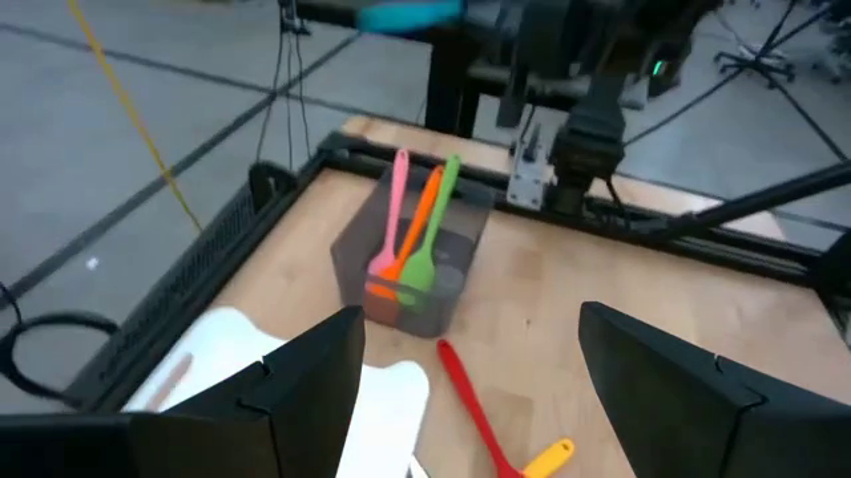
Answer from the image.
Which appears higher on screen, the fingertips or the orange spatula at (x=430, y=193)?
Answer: The orange spatula at (x=430, y=193) is higher in the image.
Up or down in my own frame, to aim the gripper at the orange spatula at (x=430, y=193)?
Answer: The gripper should go down.
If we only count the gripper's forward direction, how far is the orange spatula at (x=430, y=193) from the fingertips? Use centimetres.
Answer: Roughly 41 centimetres.
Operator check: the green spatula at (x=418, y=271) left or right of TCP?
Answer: It's left for the green spatula at (x=418, y=271).
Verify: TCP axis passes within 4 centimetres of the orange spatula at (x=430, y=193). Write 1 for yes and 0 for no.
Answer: 0
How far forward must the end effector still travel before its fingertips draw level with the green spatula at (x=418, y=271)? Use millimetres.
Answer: 342 millimetres forward.
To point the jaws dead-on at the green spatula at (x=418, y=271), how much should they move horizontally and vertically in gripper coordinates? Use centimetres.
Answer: The gripper should go 2 centimetres left and 14 centimetres down.
